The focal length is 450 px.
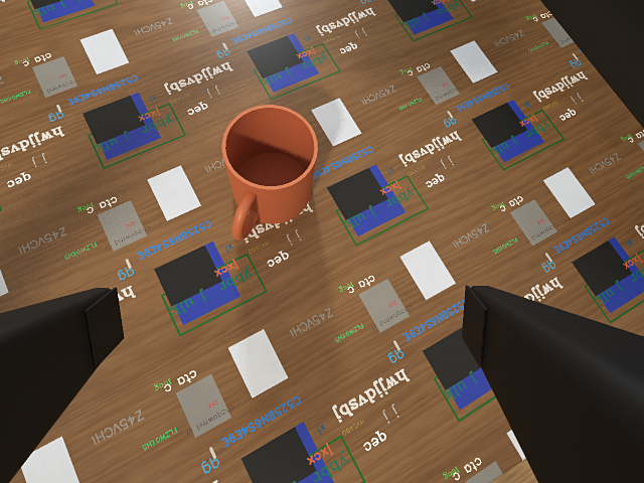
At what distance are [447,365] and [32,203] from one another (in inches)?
17.03

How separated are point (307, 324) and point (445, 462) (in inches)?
6.86

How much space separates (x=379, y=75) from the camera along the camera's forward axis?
0.519 m

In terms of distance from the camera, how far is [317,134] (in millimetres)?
489

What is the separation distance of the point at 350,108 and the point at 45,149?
323 mm

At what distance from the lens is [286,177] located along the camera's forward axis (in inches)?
18.35

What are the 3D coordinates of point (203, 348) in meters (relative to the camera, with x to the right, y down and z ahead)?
(-0.109, 0.099, 0.412)

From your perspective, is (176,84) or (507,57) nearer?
(176,84)

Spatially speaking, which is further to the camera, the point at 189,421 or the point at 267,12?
the point at 267,12

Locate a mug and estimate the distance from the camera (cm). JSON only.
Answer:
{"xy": [269, 160], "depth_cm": 47.0}

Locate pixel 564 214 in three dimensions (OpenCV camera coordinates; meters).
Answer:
(0.263, -0.029, 0.486)

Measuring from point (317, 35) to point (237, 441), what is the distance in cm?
44.5

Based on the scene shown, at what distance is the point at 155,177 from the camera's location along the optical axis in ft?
1.502

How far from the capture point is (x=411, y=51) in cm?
53.3

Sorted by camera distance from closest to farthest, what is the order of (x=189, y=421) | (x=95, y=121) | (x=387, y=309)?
(x=189, y=421) < (x=387, y=309) < (x=95, y=121)

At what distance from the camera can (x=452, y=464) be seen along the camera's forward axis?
40.1 centimetres

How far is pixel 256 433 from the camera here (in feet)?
1.295

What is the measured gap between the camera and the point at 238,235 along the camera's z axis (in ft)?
1.287
